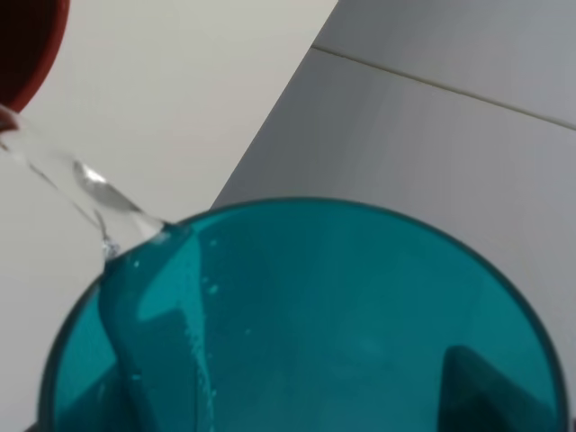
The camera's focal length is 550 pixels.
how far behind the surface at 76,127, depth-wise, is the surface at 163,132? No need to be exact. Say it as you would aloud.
five centimetres

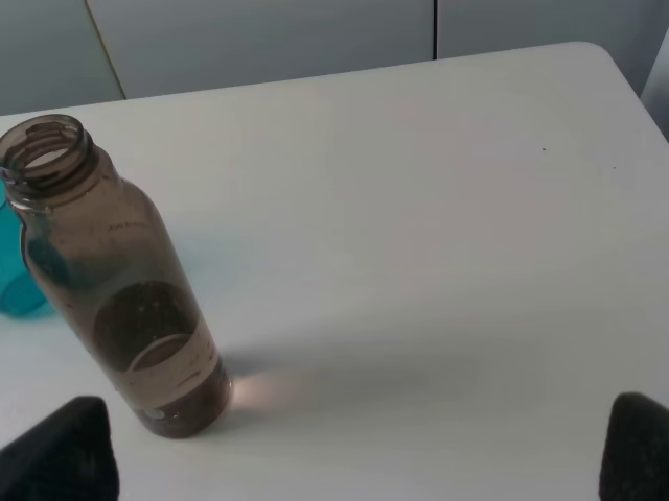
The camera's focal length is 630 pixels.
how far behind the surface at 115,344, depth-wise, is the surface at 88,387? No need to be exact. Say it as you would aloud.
twelve centimetres

